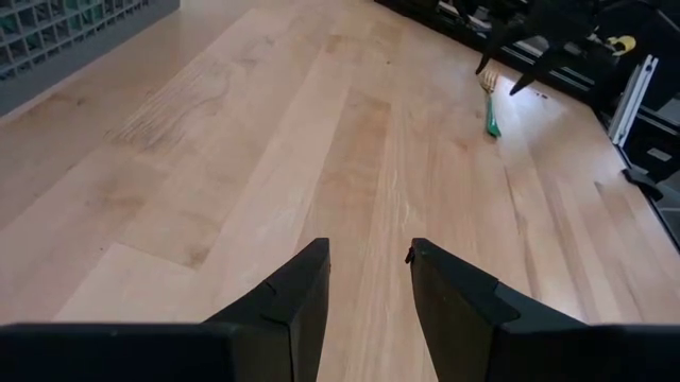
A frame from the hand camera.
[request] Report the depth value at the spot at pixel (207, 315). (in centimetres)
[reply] 18.3 cm
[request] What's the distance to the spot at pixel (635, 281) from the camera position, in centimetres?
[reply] 33.1 cm
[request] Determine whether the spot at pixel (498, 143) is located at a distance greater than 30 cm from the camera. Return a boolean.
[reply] true
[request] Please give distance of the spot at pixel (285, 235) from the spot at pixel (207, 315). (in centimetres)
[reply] 7.0 cm
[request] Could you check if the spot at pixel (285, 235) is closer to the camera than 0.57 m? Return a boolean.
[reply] true
